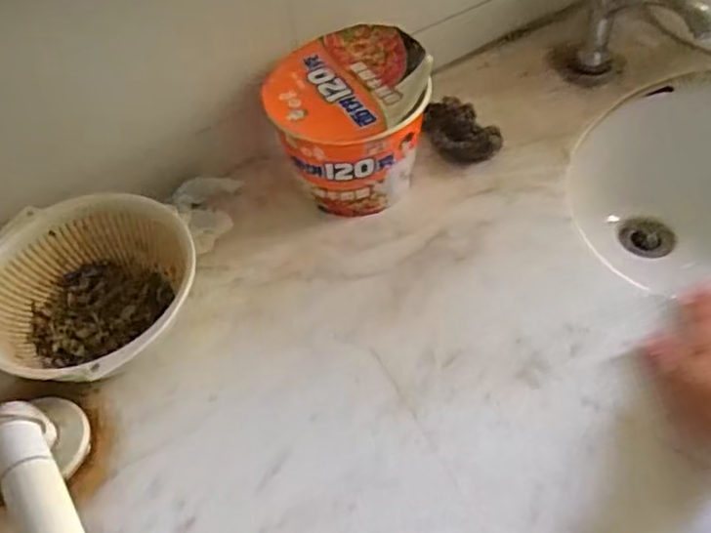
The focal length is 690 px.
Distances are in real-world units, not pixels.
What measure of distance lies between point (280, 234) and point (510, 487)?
1.055ft

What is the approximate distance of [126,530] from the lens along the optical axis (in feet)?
1.583

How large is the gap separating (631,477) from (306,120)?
376 millimetres

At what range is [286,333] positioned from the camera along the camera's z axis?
576 mm

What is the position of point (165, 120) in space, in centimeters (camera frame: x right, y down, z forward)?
(-29.6, -22.7, 107.6)

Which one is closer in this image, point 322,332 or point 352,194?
point 322,332

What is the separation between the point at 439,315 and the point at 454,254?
0.221 feet

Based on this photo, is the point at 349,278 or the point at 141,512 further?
the point at 349,278

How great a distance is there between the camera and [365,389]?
0.540 meters

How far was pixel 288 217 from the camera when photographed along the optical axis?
2.279 feet

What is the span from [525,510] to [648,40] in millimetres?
557

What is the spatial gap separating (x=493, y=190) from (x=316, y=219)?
6.82 inches

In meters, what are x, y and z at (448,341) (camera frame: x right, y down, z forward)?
(0.076, 0.061, 0.566)

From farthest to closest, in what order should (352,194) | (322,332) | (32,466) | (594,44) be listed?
(594,44)
(352,194)
(322,332)
(32,466)

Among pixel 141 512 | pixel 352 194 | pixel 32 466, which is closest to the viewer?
pixel 32 466

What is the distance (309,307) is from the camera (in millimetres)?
593

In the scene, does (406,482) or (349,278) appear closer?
(406,482)

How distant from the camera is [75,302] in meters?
0.583

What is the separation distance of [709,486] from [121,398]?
435 mm

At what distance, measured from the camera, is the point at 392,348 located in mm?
563

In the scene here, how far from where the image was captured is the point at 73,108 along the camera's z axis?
40.23 inches

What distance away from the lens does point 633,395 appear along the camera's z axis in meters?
0.517

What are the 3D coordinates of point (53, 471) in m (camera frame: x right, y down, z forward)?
(-0.195, 0.132, 0.447)
